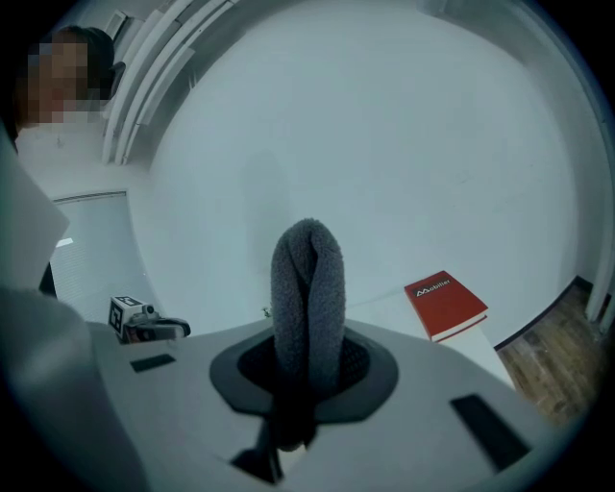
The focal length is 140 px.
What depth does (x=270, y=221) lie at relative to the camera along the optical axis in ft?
2.07

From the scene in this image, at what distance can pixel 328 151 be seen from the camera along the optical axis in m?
0.49

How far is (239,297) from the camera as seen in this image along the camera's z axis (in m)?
0.78

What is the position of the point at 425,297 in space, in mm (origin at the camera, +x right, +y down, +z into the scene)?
(370, 169, 368)

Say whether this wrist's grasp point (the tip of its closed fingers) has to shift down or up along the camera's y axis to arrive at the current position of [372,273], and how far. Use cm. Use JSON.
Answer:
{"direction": "down", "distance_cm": 6.2}

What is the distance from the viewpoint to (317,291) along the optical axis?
0.07 meters

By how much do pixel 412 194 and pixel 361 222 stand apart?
20.8 cm

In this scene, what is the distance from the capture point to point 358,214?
505 millimetres

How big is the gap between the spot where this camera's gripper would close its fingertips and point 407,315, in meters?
0.46

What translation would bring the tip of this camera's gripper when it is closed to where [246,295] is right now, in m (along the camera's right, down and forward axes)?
(-0.339, 0.240, 0.653)

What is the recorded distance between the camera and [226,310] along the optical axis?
2.858ft

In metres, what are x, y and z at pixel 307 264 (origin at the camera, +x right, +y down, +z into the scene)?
(0.000, 0.011, 0.074)

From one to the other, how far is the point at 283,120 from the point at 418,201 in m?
0.62

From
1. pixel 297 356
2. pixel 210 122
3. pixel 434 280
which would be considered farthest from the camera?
pixel 210 122

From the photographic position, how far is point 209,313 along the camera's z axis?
3.254ft

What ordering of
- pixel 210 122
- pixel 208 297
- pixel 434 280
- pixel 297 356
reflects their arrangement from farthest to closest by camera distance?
pixel 208 297 → pixel 210 122 → pixel 434 280 → pixel 297 356

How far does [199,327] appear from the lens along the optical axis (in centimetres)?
111.1

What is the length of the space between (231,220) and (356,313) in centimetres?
74.0

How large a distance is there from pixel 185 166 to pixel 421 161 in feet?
4.38

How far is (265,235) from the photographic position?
652 millimetres

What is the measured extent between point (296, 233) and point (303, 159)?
1.824ft

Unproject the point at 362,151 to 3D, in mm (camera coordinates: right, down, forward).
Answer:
(196, -330, 447)

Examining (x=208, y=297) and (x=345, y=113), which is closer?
(x=345, y=113)

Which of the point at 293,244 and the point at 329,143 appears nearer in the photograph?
the point at 293,244

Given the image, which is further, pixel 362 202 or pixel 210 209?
pixel 210 209

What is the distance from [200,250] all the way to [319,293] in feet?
3.54

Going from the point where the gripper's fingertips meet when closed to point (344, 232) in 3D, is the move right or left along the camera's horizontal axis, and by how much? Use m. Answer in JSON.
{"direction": "right", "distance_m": 0.146}
